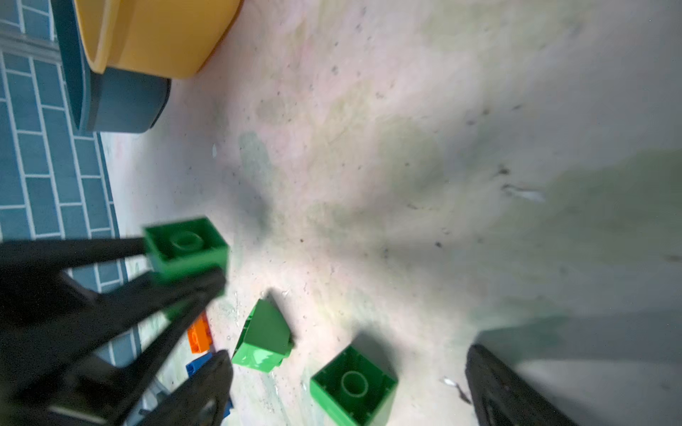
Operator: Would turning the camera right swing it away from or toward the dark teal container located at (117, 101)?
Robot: Away from.
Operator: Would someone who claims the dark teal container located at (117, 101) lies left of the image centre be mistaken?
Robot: No.
